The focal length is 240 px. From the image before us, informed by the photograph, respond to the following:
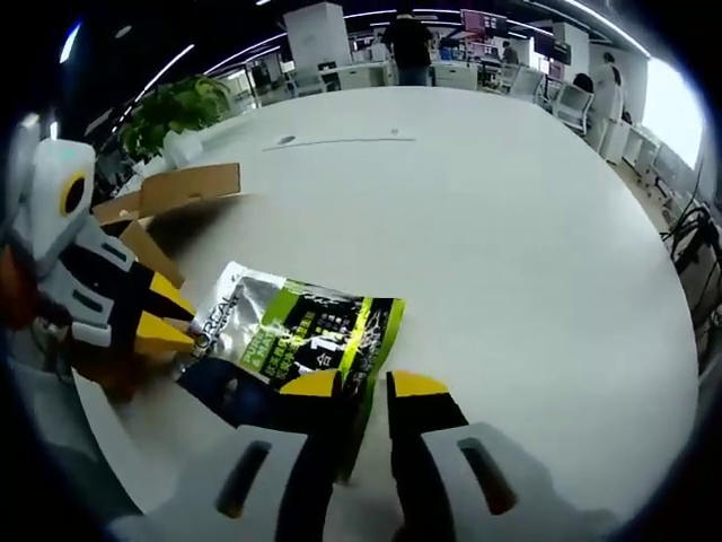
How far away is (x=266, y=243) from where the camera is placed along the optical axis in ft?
0.71

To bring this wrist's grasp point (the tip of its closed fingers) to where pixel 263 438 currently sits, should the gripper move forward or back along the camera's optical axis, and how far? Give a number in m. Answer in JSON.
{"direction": "back", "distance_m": 0.078}

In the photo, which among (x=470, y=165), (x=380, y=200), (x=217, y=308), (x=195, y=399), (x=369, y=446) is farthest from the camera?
(x=470, y=165)

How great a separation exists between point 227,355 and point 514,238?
24.9 cm

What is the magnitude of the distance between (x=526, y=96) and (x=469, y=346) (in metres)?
2.46

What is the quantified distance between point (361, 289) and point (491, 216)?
0.14 meters

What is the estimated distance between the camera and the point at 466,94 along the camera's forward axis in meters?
0.57

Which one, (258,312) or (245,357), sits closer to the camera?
(245,357)

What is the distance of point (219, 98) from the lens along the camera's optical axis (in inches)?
19.57

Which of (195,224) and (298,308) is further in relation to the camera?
(195,224)

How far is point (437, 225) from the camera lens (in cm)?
19.7

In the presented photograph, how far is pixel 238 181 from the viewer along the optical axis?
26.9cm

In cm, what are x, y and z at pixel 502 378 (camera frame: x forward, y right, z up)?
(11.1, 8.3, -6.6)

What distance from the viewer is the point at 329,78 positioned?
246.8 cm

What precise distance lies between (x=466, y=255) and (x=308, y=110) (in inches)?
26.36

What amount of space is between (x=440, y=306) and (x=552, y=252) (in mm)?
122

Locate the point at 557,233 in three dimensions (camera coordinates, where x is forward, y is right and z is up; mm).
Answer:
(171, 190, 33)

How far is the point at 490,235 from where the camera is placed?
0.18m

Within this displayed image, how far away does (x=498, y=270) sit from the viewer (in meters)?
0.16

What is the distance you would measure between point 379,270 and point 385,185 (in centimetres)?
11.6

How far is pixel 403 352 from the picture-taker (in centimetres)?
13.4

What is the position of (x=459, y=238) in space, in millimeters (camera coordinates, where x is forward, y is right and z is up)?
(183, 81, 23)

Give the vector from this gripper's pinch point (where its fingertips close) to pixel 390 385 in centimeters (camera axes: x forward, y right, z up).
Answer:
(-3.2, 0.2, 0.3)

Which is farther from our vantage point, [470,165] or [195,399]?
[470,165]

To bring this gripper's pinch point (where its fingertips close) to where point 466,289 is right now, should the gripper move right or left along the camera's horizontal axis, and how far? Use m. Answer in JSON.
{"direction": "right", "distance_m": 0.061}

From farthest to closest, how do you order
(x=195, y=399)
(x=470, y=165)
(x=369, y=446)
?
(x=470, y=165)
(x=195, y=399)
(x=369, y=446)

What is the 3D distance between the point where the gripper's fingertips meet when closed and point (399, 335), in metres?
0.02
